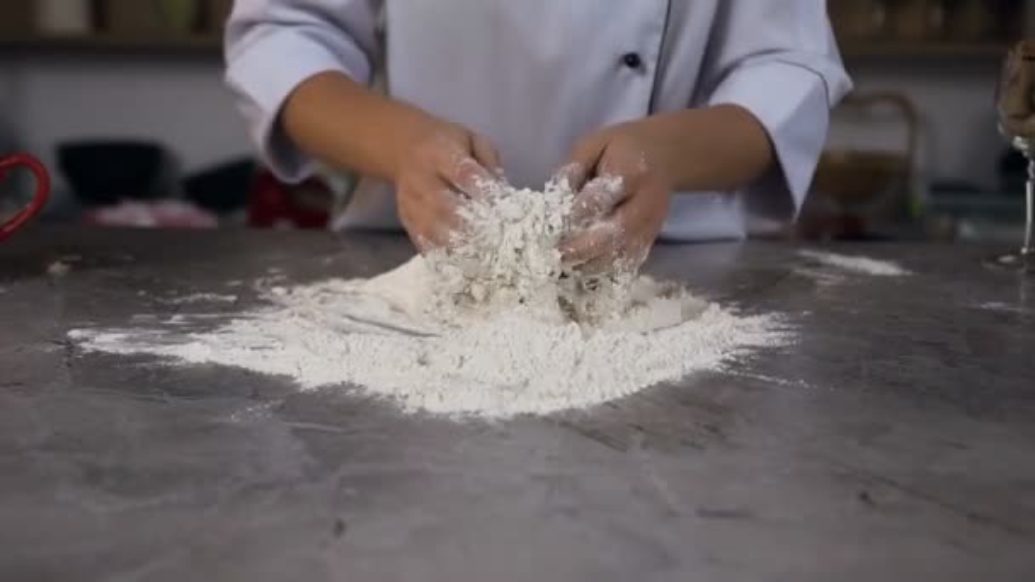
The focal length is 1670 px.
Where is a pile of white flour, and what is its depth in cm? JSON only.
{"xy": [475, 329], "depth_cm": 107.7}
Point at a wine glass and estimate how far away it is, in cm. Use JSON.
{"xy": [1020, 138], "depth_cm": 130.0}
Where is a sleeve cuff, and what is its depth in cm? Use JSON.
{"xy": [783, 126], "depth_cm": 132.9}
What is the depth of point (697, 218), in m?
1.483
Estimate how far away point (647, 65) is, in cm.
141.7
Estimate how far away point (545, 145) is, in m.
1.437
